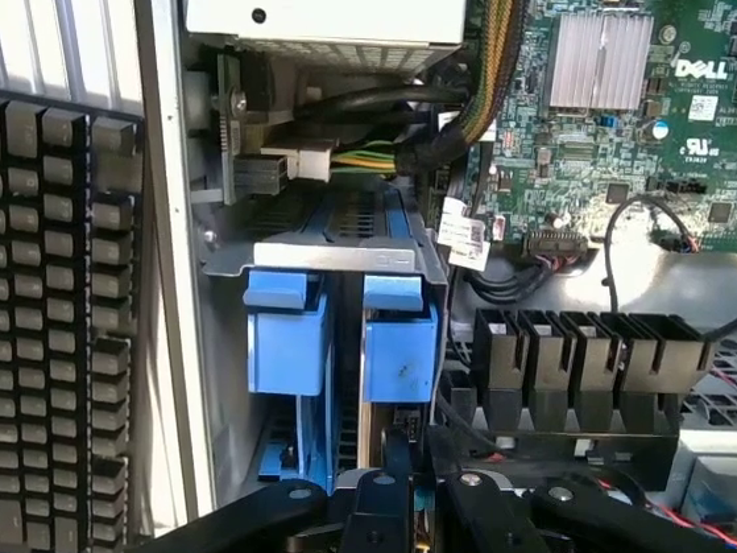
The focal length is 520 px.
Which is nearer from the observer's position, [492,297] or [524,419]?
[524,419]

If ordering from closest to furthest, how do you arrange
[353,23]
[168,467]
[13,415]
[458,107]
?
[353,23], [458,107], [13,415], [168,467]

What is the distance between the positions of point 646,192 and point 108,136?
280 mm

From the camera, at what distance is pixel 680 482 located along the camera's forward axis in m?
0.24

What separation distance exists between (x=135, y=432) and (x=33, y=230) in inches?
5.60

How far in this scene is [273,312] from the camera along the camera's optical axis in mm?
150

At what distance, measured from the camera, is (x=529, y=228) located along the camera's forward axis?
0.923 ft

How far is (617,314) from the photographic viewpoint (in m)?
0.25

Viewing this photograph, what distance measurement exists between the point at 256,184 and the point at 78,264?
0.17 m

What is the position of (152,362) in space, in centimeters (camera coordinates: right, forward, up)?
(-13.9, 33.4, -5.5)

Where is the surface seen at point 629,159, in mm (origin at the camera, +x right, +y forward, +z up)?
(137, 268, 62)

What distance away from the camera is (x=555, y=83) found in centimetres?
25.1

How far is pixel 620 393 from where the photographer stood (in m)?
0.23

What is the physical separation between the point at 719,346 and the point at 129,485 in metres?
0.39

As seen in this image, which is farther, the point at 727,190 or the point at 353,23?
the point at 727,190

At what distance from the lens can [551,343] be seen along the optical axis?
221mm

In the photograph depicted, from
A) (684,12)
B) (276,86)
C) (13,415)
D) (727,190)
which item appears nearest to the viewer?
(276,86)

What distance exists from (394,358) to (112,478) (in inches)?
10.32

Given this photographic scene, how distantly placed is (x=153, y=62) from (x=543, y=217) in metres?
0.22

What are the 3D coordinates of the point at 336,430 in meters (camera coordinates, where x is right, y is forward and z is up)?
(-0.015, 0.245, -0.073)

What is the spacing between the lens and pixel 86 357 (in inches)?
11.80

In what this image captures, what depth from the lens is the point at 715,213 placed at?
27.7 centimetres

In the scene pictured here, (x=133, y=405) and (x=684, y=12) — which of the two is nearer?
(x=684, y=12)
